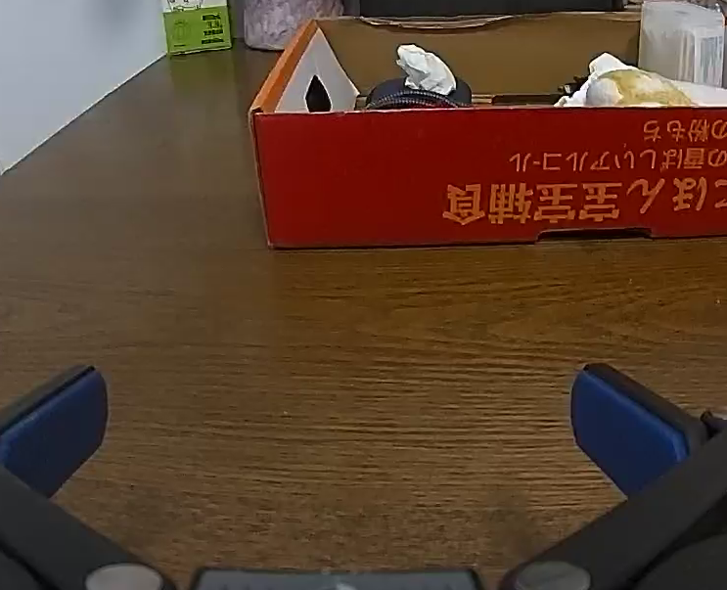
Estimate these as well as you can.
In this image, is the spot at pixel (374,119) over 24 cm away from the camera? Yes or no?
yes
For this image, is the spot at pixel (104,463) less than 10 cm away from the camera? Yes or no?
no
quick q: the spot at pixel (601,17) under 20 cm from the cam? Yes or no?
no
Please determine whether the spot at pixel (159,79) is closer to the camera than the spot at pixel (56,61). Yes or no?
yes
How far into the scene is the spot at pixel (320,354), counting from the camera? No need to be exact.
Around 30 cm.
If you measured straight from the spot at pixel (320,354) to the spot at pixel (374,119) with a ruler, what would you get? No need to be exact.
approx 11 cm
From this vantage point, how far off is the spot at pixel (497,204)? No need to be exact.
Estimated at 35 cm.
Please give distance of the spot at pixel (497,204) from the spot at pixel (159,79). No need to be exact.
They're about 46 cm apart.
